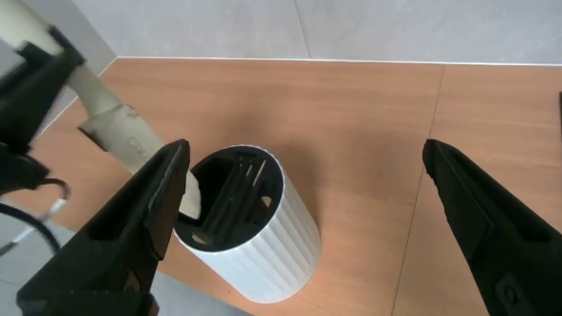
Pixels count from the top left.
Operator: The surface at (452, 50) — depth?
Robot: 64 centimetres
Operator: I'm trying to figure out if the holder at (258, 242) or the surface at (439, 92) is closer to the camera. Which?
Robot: the holder at (258, 242)
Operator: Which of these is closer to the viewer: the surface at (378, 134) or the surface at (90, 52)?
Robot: the surface at (378, 134)
